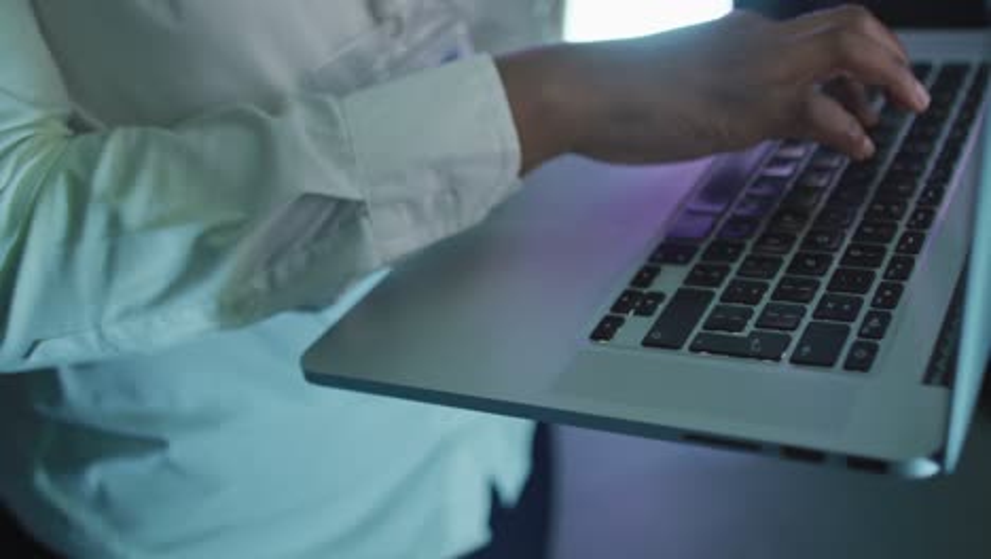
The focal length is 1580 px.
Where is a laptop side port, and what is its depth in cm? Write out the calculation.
Location: (721, 443)
Edges: (682, 437), (759, 449)
Size in the image = sqrt((759 - 682)^2 + (449 - 437)^2) = 78 px
Physical size ≈ 2.7 cm
Distance from the camera = focal length * physical size / size in the image = 1580 * 2.7 / 78 = 54.7 cm
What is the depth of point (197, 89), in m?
0.653
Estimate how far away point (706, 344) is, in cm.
59.0
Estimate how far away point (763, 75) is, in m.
0.643
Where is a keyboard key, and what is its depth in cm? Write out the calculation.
Location: (744, 346)
Edges: (691, 346), (786, 346)
Size in the image = 786 - 691 = 95 px
Physical size ≈ 3.5 cm
Distance from the camera = focal length * physical size / size in the image = 1580 * 3.5 / 95 = 58.2 cm
